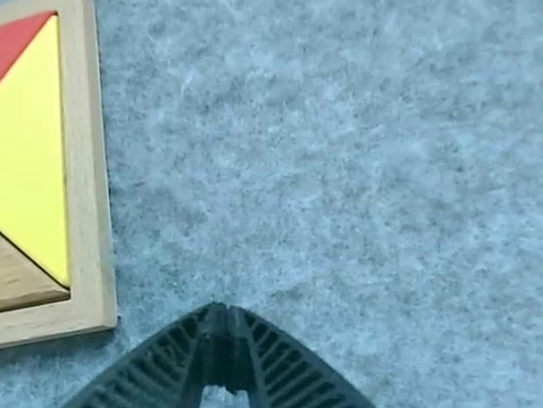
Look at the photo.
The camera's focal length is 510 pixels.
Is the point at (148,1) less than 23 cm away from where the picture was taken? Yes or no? yes
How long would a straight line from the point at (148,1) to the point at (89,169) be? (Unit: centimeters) Close to 6.5 cm.
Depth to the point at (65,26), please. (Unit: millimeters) Approximately 175 mm.
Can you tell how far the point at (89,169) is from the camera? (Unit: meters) It's roughly 0.160 m from the lens.
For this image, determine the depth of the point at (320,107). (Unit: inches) Maybe 6.2 in.
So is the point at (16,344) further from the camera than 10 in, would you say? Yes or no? no
